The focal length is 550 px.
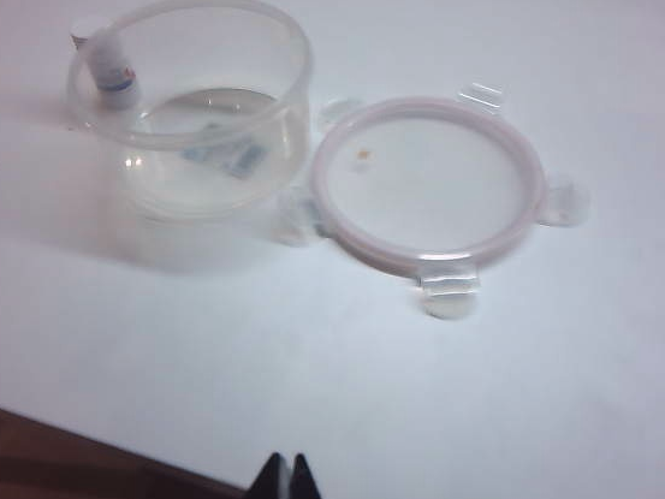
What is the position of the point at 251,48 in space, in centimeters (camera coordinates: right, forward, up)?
(-6.2, 42.4, 15.5)

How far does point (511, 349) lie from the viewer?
0.302 meters

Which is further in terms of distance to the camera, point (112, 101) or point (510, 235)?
point (112, 101)

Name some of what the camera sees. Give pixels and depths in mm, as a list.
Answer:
- lid [425,182]: 378 mm

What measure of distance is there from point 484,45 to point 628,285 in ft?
0.837

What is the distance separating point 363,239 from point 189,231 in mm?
116

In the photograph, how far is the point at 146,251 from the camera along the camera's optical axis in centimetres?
35.3

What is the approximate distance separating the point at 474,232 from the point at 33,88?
1.250 feet

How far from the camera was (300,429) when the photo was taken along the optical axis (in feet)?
0.919

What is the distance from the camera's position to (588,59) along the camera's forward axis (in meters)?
0.460

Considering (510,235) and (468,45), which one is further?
(468,45)

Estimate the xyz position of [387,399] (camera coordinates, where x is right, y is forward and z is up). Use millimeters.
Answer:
(29, 288, -79)

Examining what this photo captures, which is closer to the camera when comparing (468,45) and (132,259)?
(132,259)

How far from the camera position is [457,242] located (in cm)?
34.4

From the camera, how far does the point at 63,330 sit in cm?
32.1

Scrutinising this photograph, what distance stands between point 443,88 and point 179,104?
0.701 feet

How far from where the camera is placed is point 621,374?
11.48 inches

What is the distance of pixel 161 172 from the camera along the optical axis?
0.391 m
